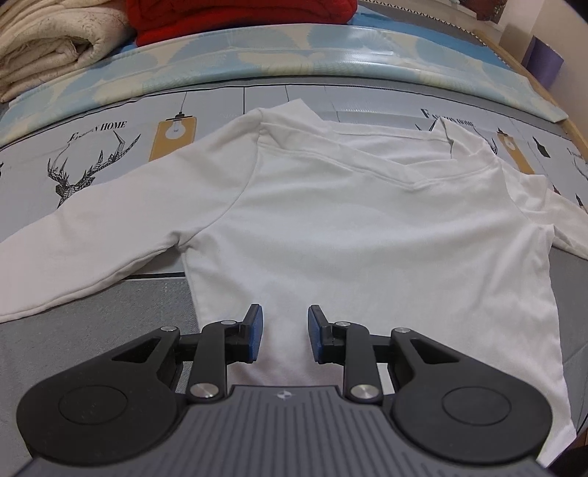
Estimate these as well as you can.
For the point at 398,31 and the point at 514,152, which is farther from the camera? -> point at 398,31
Distance from camera: which is greater, the point at 434,252 or the point at 296,350? -> point at 434,252
Need depth of the point at 140,138 from the camera. Measure in mm. No need to be exact. -> 320
